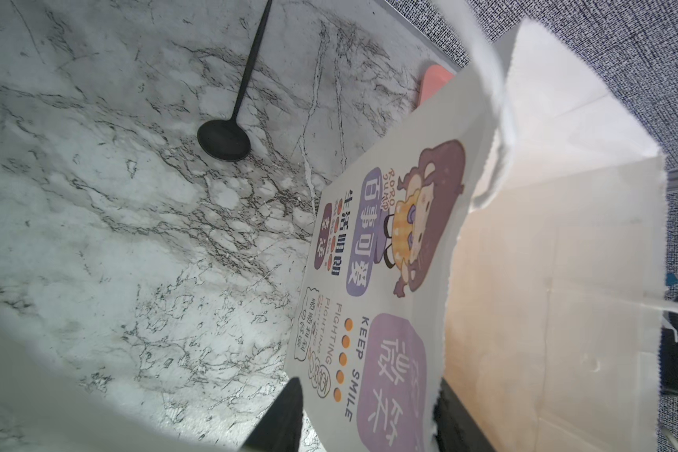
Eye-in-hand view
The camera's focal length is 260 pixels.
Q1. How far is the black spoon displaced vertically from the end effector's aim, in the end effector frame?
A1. Up by 5.5 centimeters

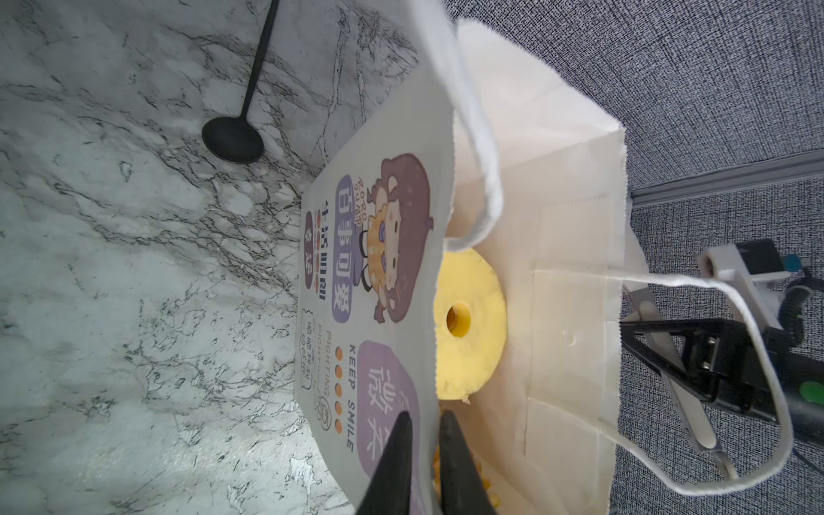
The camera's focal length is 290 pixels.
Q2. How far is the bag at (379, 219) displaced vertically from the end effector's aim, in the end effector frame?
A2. Up by 4.9 centimeters

